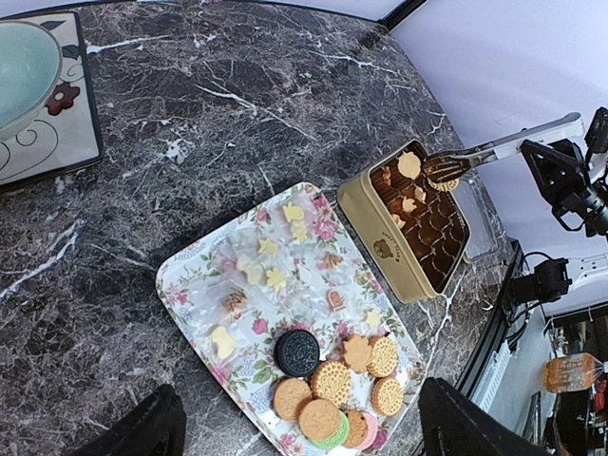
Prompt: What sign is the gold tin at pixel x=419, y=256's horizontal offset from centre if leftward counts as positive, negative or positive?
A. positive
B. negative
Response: B

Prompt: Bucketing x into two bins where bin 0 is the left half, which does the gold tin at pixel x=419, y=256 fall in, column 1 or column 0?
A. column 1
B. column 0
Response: A

